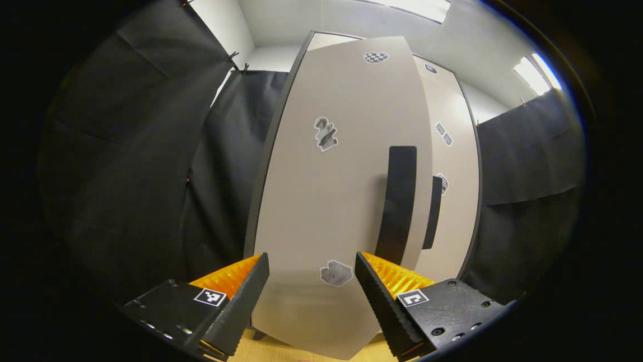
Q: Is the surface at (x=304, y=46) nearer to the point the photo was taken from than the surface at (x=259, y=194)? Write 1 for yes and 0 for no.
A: 0
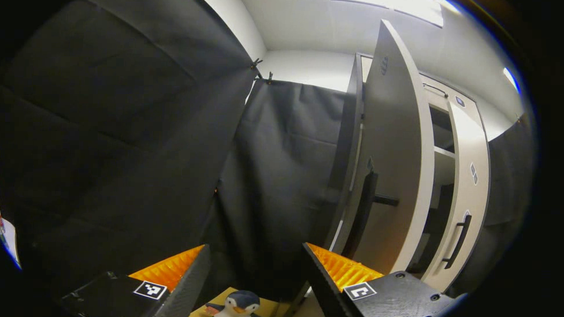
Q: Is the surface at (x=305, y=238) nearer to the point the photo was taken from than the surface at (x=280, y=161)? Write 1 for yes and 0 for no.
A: 1
